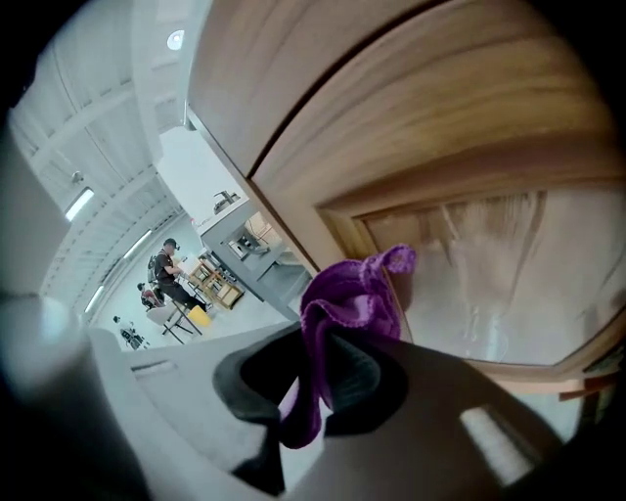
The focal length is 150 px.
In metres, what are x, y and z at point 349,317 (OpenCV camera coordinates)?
(0.025, 0.047, 0.092)

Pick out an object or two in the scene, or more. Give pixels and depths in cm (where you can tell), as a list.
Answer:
- cloth [345,305]: 9.9 cm
- cabinet [460,147]

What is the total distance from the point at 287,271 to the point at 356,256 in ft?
3.691

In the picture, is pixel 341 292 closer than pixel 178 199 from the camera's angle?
Yes

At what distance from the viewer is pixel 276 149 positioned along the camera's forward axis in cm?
6.4

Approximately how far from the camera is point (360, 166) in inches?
2.03

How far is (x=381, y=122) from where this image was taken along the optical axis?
36 mm

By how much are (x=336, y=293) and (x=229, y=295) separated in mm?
2084

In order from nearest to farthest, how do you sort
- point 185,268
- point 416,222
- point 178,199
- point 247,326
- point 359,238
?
point 416,222
point 359,238
point 247,326
point 185,268
point 178,199

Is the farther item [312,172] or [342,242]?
[342,242]

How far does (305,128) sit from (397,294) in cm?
11.7

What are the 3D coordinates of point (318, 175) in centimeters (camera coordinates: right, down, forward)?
(0.3, -3.4, 6.5)

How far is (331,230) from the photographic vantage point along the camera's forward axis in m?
0.089

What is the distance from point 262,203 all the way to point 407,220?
0.092m

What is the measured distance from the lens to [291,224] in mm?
105

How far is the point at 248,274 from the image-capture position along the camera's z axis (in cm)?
75.7

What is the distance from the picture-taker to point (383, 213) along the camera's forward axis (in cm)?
6.4

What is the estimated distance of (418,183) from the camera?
46mm
